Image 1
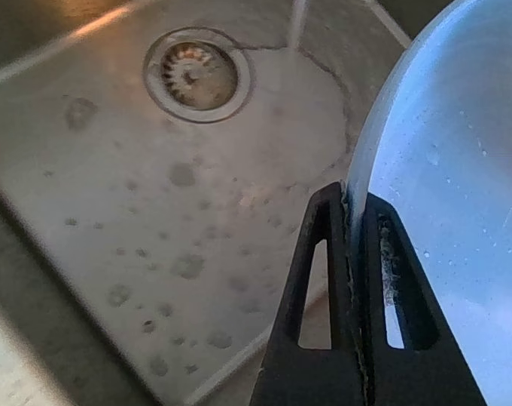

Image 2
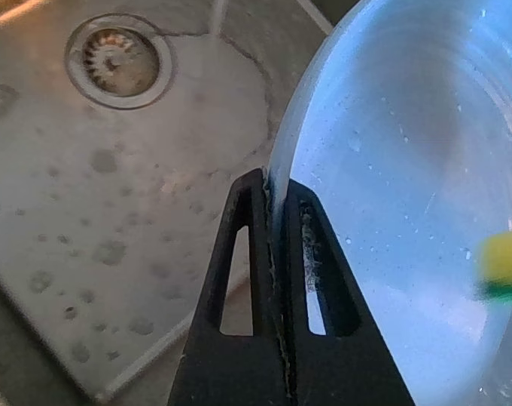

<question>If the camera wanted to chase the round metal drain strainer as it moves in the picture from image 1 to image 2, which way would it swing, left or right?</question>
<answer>left</answer>
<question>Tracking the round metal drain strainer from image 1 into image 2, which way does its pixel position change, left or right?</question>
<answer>left</answer>
